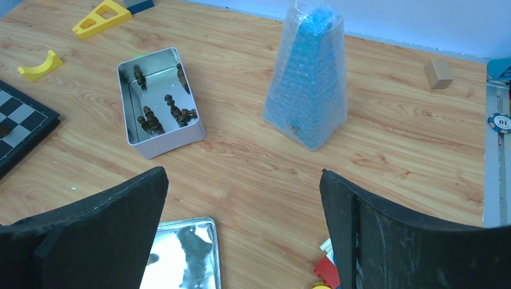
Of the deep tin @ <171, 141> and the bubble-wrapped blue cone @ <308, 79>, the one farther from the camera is the deep tin.
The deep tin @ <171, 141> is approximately 12.6 centimeters in width.
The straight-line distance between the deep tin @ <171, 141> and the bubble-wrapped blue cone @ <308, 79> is 23.4 centimeters.
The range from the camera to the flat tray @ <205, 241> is 35.8 centimeters.
